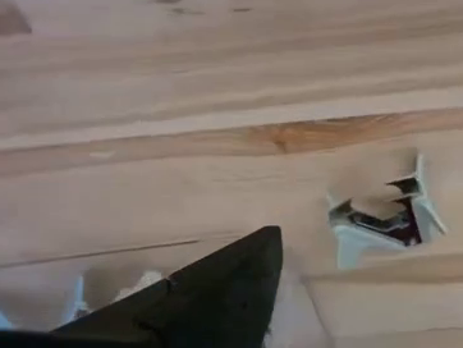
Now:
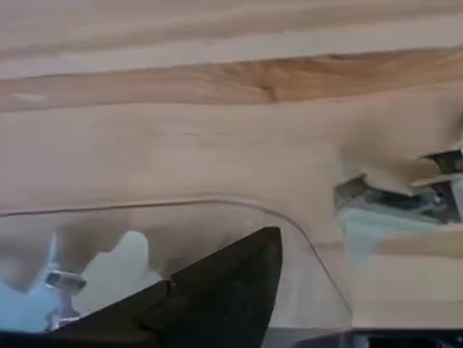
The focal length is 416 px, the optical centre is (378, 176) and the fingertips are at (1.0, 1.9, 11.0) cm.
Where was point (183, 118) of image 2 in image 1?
[215, 167]
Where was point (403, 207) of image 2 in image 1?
[378, 227]
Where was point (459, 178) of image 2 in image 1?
[416, 195]
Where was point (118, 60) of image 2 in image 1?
[175, 126]
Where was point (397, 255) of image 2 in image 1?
[372, 283]
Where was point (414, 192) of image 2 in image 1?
[385, 215]
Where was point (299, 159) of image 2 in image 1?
[300, 196]
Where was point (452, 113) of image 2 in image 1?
[408, 157]
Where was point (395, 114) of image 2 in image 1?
[370, 159]
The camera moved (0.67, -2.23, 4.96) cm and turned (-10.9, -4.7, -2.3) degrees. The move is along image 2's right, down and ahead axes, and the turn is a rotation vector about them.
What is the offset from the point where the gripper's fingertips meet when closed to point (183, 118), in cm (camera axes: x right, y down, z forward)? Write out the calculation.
Same point in image 1: (215, 167)
Lens distortion: small
With the camera's turn undone = (215, 167) rotated by (10.9, 4.7, 2.3) degrees = (252, 82)
Parallax in x = 252 − 183 = 69 px
Pixels from centre = 252 − 378 = -126 px
Depth = (focal length × move right − pixels from centre × move ahead) ÷ parallax = (416 × 0.67 − (-126) × 4.96) ÷ 69 = (278.72 − (-624.96)) ÷ 69 = 903.68 ÷ 69 = 13.1 cm
Right of the camera = (x − centre x) × depth ÷ focal length = (183 − 378) × 13.1 ÷ 416 = -6.1 cm
Down from the camera = (y − centre y) × depth ÷ focal length = (118 − 176) × 13.1 ÷ 416 = -1.8 cm
Offset = (right, down, depth) − fingertips = (-6.1, -1.8, 13.1) − (1.0, 1.9, 11.0) = (-7.1, -3.7, 2.1) cm
Would closing now pinch that exact spot? no
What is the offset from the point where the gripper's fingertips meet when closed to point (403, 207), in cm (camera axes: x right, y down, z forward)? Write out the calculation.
Same point in image 1: (378, 227)
Lens distortion: small
With the camera's turn undone = (378, 227) rotated by (10.9, 4.7, 2.3) degrees = (412, 148)
Parallax in y = 148 − 207 = -59 px
Pixels from centre = 148 − 176 = -28 px
Depth = (focal length × move down − pixels from centre × move ahead) ÷ parallax = (416 × (-2.23) − (-28) × 4.96) ÷ (-59) = (-927.68 − (-138.88)) ÷ (-59) = -788.8 ÷ (-59) = 13.4 cm
Right of the camera = (x − centre x) × depth ÷ focal length = (403 − 378) × 13.4 ÷ 416 = 0.8 cm
Down from the camera = (y − centre y) × depth ÷ focal length = (207 − 176) × 13.4 ÷ 416 = 1.0 cm
Offset = (right, down, depth) − fingertips = (0.8, 1.0, 13.4) − (1.0, 1.9, 11.0) = (-0.2, -0.9, 2.4) cm
Would closing now pinch that exact spot? no
